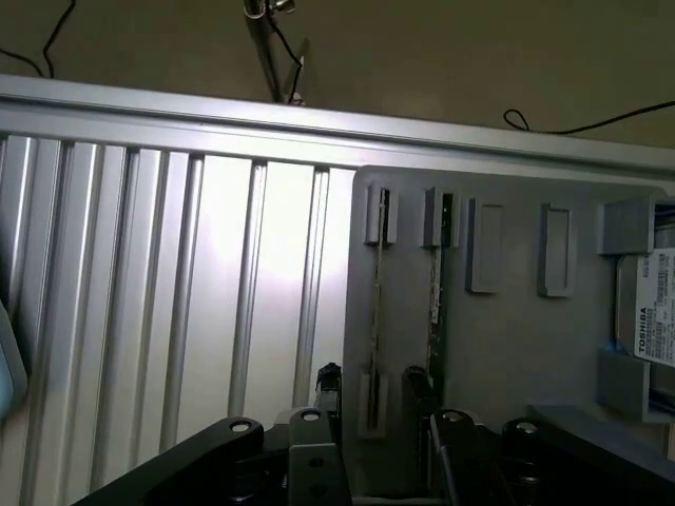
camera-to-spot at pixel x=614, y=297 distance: 10.2 inches
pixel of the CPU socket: CPU socket not found
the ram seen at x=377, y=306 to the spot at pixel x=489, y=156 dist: 4.9 inches
